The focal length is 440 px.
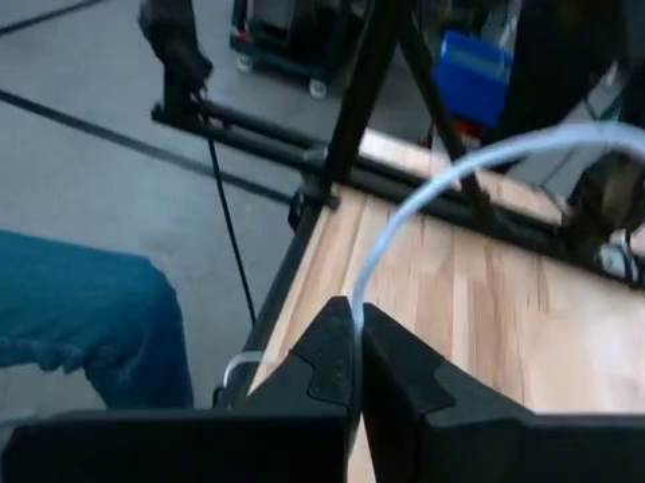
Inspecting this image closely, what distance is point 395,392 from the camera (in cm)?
7.0

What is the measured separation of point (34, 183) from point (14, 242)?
117.8cm

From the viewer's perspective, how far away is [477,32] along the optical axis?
8.225ft

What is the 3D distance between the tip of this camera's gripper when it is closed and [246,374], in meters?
0.303

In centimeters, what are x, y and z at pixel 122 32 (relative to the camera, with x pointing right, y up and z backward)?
(-112.5, 117.5, -240.9)

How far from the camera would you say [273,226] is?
5.297 feet

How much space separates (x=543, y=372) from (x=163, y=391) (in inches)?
18.68

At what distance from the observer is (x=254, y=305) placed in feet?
4.411

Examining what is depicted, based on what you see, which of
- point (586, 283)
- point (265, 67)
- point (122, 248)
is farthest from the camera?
point (265, 67)

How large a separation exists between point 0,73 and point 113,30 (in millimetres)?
738

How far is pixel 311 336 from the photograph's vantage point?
8.3 centimetres

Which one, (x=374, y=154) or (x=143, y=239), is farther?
(x=143, y=239)

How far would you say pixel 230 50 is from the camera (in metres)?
2.518

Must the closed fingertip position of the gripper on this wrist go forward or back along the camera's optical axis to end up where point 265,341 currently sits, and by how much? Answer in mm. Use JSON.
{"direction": "forward", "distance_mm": 305}

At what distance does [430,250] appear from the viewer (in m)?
0.570

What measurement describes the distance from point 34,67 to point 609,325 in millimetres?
2383

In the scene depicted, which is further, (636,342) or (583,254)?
(583,254)

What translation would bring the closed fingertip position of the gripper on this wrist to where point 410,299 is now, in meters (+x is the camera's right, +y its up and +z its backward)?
(0.092, -0.048, -0.390)

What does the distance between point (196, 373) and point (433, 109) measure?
0.929m

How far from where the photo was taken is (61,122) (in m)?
1.737

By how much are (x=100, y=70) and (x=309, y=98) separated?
3.427ft

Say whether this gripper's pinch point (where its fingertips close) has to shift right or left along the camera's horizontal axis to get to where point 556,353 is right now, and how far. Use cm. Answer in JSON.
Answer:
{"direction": "right", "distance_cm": 25.8}

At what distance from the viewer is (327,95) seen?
7.877 feet

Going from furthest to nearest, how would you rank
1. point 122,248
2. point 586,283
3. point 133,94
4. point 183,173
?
point 133,94, point 183,173, point 122,248, point 586,283

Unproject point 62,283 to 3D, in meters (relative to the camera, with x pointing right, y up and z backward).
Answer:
(-0.298, -0.049, -0.488)

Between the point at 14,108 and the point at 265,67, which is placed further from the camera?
the point at 265,67

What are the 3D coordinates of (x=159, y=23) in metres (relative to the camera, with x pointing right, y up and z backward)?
(-0.195, 0.261, -0.513)
